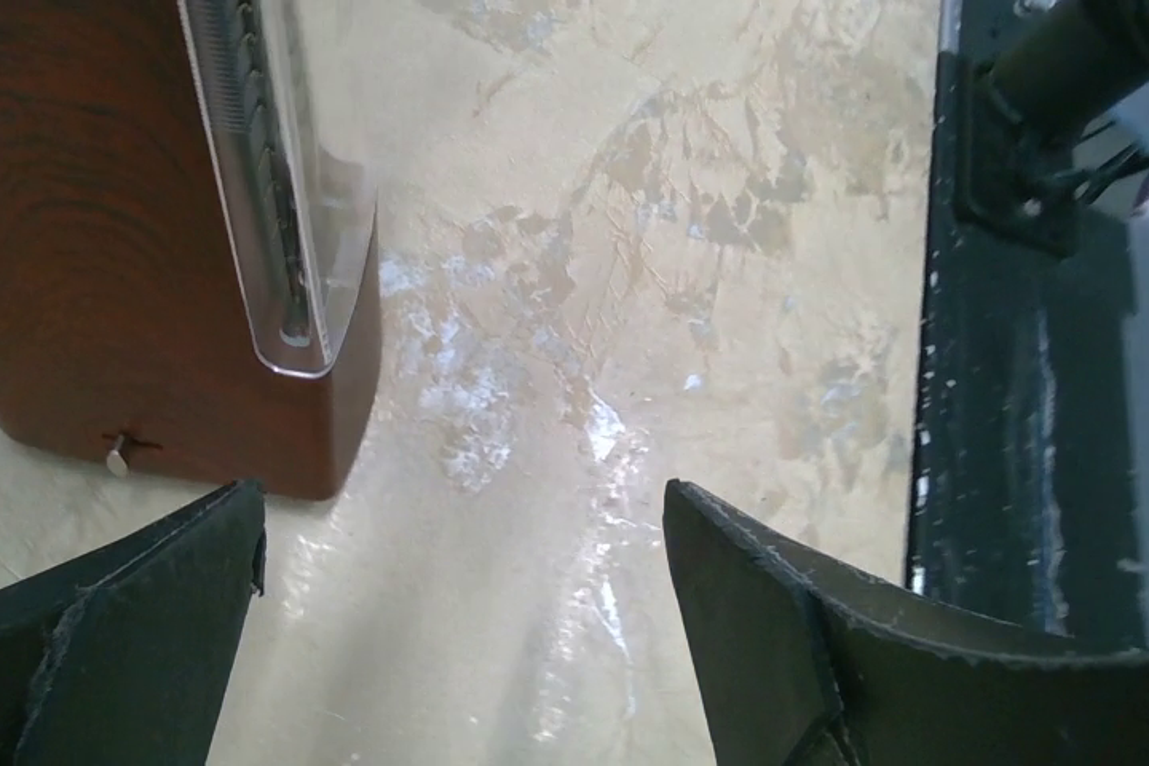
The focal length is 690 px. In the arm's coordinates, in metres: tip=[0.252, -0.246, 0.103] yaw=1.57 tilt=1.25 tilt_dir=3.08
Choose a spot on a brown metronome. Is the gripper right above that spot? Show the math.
Brown metronome: at (147, 187)
Going straight down, the gripper lands at: (416, 566)
Error right in the image ≈ -0.070 m
Error up in the image ≈ 0.056 m
Image right, in the arm's axes = (cos(yaw), sin(yaw)) = (cos(1.57), sin(1.57)) = (0.001, 1.000)
Image up, in the arm's axes = (-sin(yaw), cos(yaw)) = (-1.000, 0.001)
Move = error right × image right + error up × image up = -0.070 × (0.001, 1.000) + 0.056 × (-1.000, 0.001) = (-0.056, -0.070) m
New position = tip + move = (0.252, -0.246) + (-0.056, -0.070) = (0.196, -0.316) m
Length of the move = √((-0.056)² + (-0.070)²) = 0.090 m
Lined up (within 0.02 m)? 0.090 ≥ 0.02, so no
